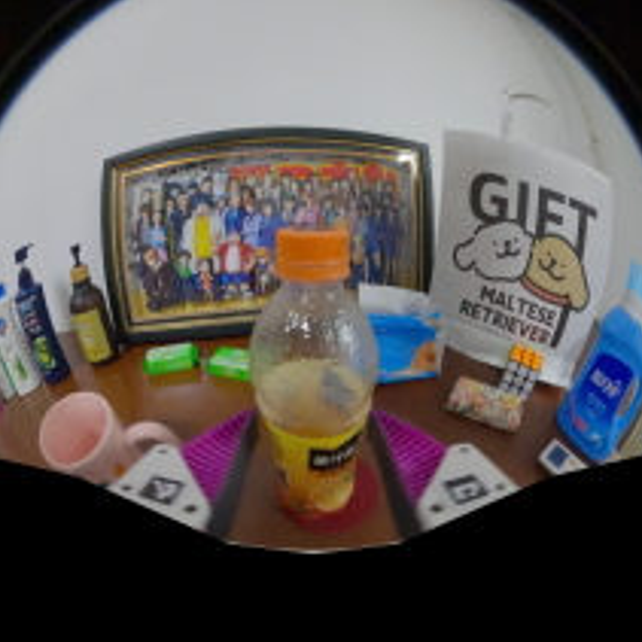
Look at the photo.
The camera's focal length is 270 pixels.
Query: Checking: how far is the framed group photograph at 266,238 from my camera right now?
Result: The camera is separated from the framed group photograph at 266,238 by 0.417m.
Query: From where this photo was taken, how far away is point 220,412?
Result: From the lens, point 220,412 is about 0.289m away.
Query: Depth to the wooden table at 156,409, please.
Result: The wooden table at 156,409 has a depth from the camera of 0.280m.
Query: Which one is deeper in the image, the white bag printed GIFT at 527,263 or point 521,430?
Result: When point 521,430 and the white bag printed GIFT at 527,263 are compared by camera distance, the farther is the white bag printed GIFT at 527,263.
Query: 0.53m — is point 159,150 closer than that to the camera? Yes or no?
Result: Yes.
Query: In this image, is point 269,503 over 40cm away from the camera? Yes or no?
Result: No.
